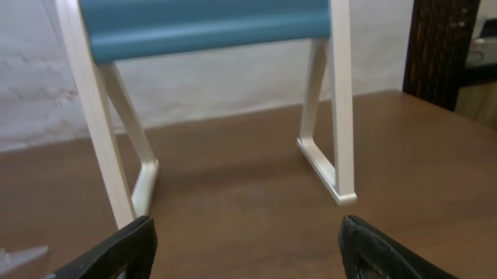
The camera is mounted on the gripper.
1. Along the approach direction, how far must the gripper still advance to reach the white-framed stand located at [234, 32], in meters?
approximately 0.225 m
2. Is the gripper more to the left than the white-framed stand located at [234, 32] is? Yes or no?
no
